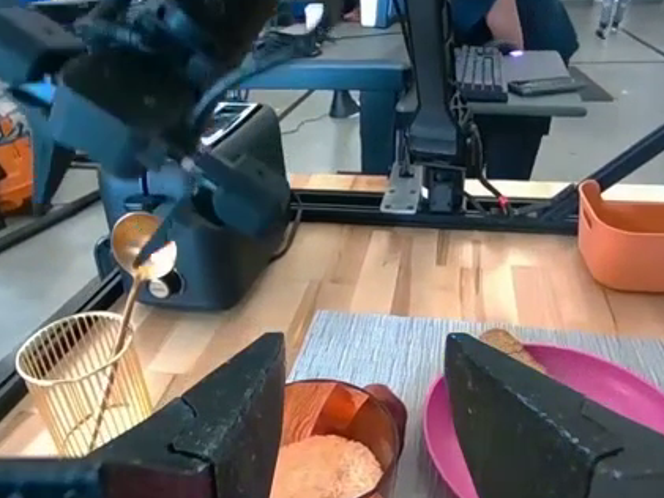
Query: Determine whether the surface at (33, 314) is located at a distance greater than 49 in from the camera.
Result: yes
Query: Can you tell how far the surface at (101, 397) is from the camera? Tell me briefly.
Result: The surface at (101, 397) appears at a camera distance of 352 mm.
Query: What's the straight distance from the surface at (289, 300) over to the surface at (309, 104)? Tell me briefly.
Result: A string stretched from the surface at (289, 300) to the surface at (309, 104) would measure 3602 mm.
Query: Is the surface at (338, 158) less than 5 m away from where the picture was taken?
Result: yes
